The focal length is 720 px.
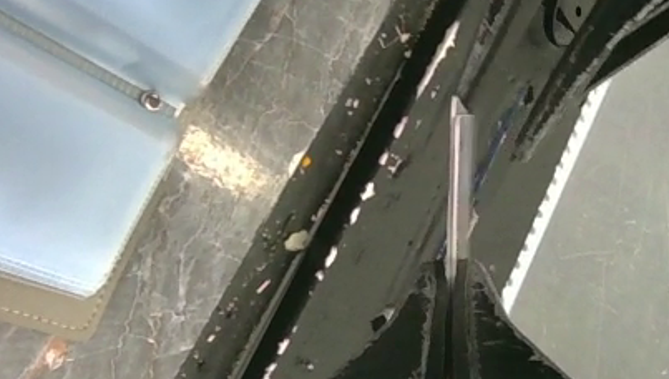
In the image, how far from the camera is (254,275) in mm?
296

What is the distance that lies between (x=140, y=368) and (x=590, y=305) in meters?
0.286

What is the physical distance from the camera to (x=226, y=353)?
0.959 feet

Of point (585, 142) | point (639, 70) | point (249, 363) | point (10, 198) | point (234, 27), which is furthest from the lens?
point (639, 70)

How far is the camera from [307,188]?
305mm

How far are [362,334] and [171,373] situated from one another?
8.8 centimetres

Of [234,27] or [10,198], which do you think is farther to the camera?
[234,27]

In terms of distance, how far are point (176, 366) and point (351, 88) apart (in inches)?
5.10

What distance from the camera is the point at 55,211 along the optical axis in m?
0.233

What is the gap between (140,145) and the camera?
24.6cm

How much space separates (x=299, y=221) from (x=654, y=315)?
1.046 ft

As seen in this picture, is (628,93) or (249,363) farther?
(628,93)

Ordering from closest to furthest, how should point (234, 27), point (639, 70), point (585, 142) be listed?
point (234, 27) → point (585, 142) → point (639, 70)

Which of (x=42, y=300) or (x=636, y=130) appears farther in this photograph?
(x=636, y=130)

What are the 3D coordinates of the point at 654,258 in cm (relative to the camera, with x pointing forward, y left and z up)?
(48.4, -22.9, -5.0)

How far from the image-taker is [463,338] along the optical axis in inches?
3.78

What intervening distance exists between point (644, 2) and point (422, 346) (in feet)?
0.331

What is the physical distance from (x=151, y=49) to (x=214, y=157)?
0.158 ft

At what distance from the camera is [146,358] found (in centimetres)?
26.9

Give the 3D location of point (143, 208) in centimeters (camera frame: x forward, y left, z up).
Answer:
(25.0, 6.1, -0.6)

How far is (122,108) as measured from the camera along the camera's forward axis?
0.794ft

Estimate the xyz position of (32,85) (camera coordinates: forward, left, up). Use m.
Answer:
(0.224, 0.085, 0.030)

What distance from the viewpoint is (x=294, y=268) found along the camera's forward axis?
12.25 inches
